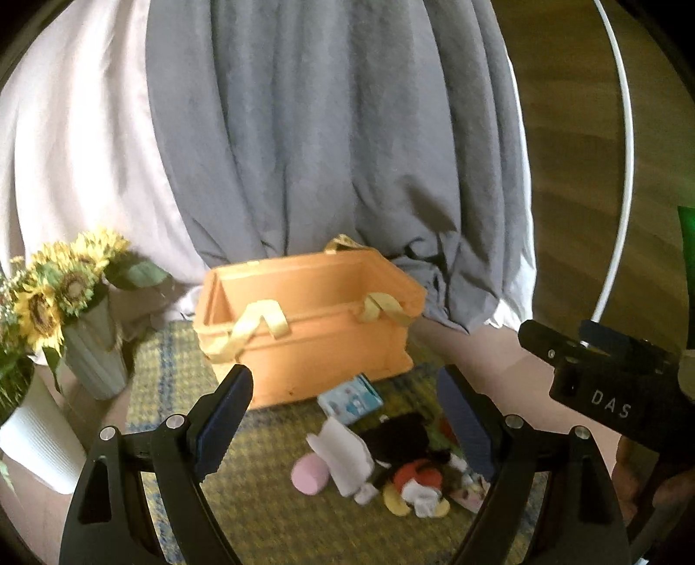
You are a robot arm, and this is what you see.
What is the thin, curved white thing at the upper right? It looks like a white cable or tube hanging in front of a brown surface.
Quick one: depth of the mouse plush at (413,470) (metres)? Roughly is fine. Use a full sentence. Looking through the camera, the mouse plush at (413,470) is about 0.19 m away.
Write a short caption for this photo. A gripper faces an open bin and a small pile of items on a woven rug, with curtains and flowers behind.
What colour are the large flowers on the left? The large flowers on the left are yellow.
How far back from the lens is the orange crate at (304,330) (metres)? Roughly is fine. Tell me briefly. The depth of the orange crate at (304,330) is 0.30 m.
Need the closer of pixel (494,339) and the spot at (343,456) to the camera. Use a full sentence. Of the two, pixel (494,339) and the spot at (343,456), the one nearest the camera is the spot at (343,456).
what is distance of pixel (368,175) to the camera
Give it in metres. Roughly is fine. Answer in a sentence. The distance between the camera and pixel (368,175) comes out to 0.48 m.
